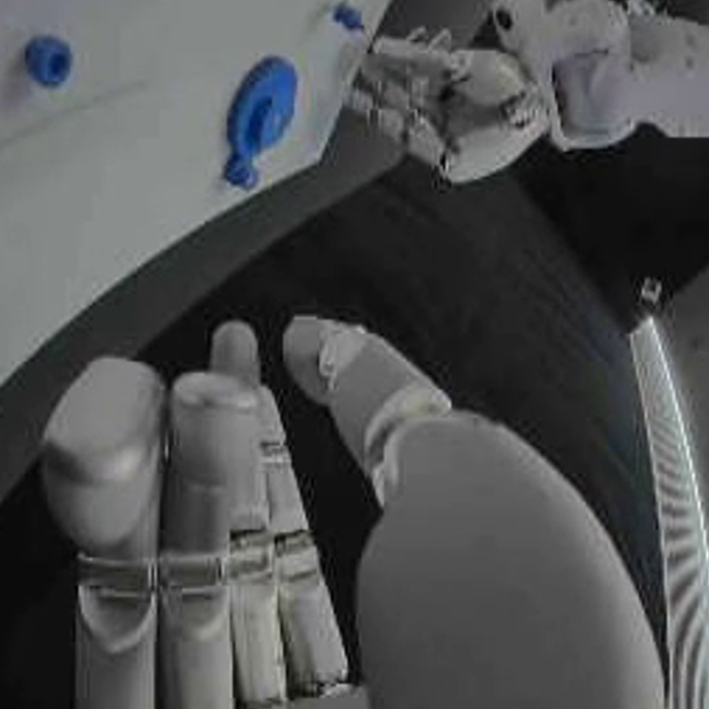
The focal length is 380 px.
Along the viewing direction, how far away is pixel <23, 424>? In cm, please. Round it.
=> 20
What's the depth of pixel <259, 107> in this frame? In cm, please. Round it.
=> 24
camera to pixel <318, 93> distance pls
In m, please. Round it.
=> 0.32
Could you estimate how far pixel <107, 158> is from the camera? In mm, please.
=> 162
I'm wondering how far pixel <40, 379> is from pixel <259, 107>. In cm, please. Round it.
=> 21
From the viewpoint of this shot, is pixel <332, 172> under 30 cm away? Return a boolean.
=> false
